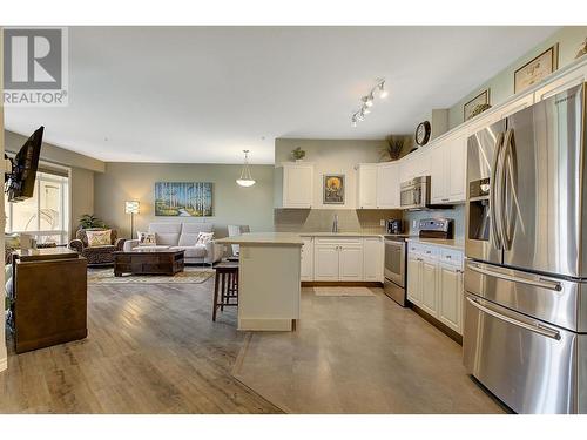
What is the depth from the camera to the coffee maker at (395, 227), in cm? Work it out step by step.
Edges: (386, 226), (403, 226)
True span parallel to the image plane ≈ 30.5 cm
Span in the image = 403 - 386 = 17 px
Focal length ≈ 310 px
Distance = focal length × true span / span in the image = 310 × 30.5 / 17 = 556.2 cm
